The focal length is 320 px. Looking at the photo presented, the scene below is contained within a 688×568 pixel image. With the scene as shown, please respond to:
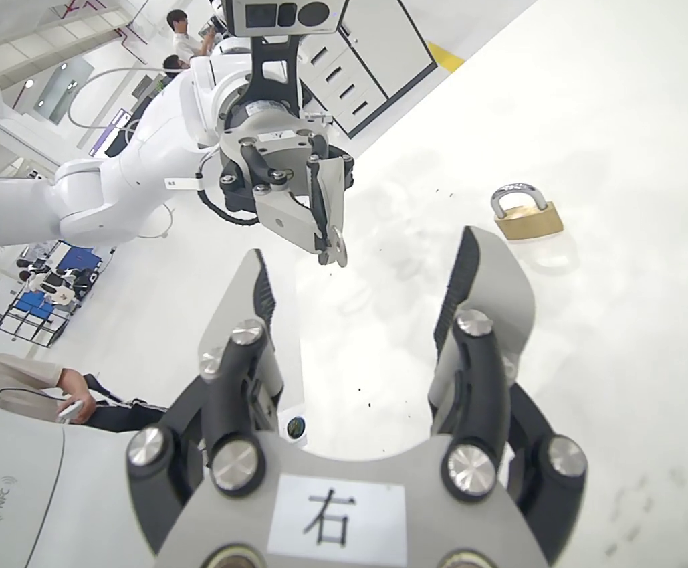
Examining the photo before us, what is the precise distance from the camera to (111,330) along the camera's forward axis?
358.0cm

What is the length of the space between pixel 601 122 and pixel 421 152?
0.666 ft

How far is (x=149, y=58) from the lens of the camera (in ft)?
16.27

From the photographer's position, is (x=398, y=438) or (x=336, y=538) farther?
(x=398, y=438)

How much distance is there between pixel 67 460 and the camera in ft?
1.09

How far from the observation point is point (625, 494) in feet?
0.55

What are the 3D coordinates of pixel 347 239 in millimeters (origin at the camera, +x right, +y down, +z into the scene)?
(9, -64, 452)

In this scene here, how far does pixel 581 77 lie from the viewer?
0.29 metres

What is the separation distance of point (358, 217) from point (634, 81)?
1.069 feet

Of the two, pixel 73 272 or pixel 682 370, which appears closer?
pixel 682 370

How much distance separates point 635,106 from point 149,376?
307.5cm

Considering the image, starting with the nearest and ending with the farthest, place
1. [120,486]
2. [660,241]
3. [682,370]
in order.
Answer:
[682,370] < [660,241] < [120,486]

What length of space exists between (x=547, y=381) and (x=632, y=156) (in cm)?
19.0

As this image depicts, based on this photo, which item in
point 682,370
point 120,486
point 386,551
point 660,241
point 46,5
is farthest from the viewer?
point 46,5

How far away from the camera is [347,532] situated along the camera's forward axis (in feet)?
0.17

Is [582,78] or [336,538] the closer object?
[336,538]

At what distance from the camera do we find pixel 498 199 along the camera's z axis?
0.786 feet

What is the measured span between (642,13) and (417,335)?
1.322 ft

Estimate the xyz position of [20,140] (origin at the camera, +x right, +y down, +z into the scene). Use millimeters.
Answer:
(-4124, -1775, 3527)

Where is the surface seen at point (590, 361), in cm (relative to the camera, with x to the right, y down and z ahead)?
(15.9, 5.0, 20.3)

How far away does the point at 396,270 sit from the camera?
356mm

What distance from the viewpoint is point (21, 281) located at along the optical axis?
404.0 centimetres

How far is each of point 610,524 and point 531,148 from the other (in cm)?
29.8
